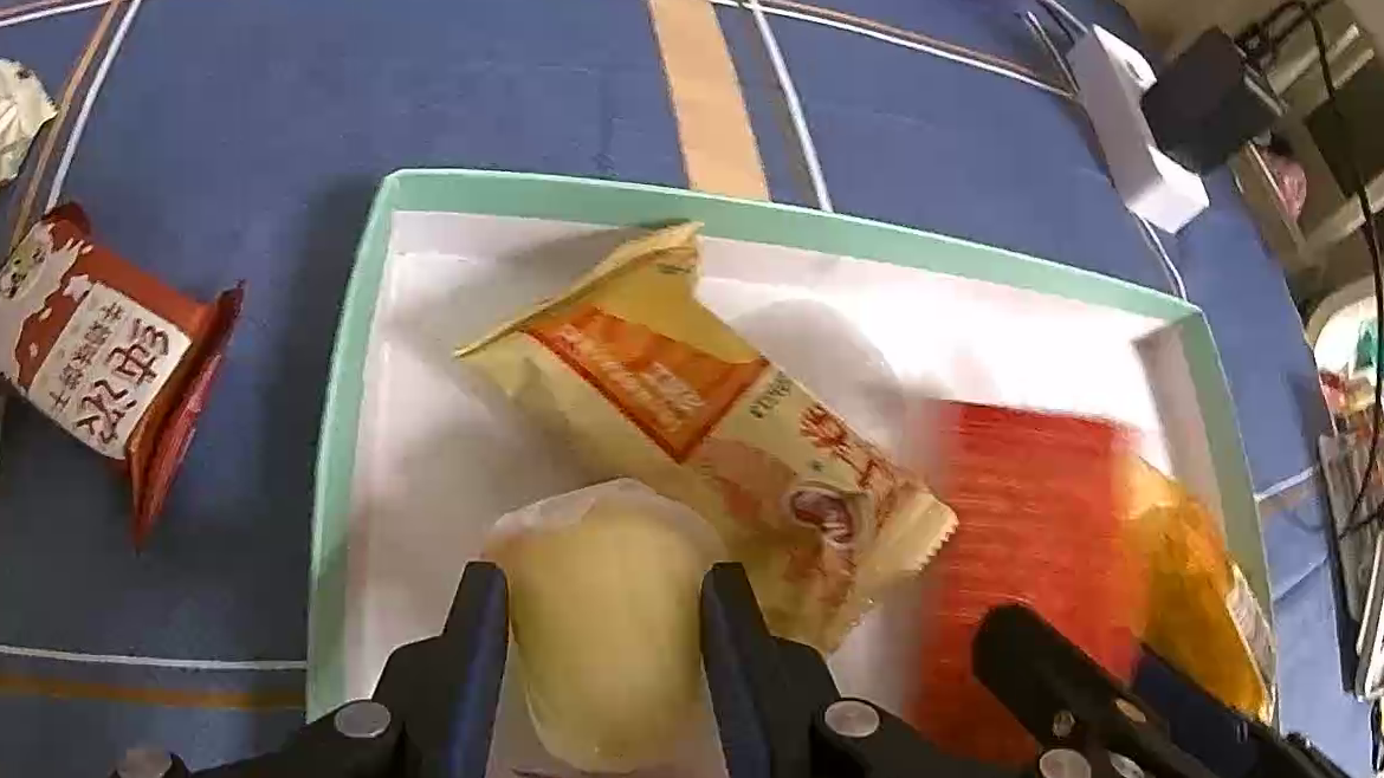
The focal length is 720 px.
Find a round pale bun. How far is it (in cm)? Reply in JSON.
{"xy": [607, 628], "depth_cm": 11.2}
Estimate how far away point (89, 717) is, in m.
0.121
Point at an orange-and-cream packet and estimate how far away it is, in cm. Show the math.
Position in the image: (707, 415)
Edges: (569, 288), (866, 614)
Apparent size = sqrt((866 - 569)**2 + (614 - 288)**2) = 441 px
Physical size ~ 8.8 cm
Distance = focal length * physical size / apparent size = 720 * 8.8 / 441 = 14.4 cm
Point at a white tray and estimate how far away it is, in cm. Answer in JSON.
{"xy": [347, 344], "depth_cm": 13.7}
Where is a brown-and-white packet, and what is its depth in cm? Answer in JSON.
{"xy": [98, 362], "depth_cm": 12.9}
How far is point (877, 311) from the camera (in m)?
0.203
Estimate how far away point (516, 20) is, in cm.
22.4
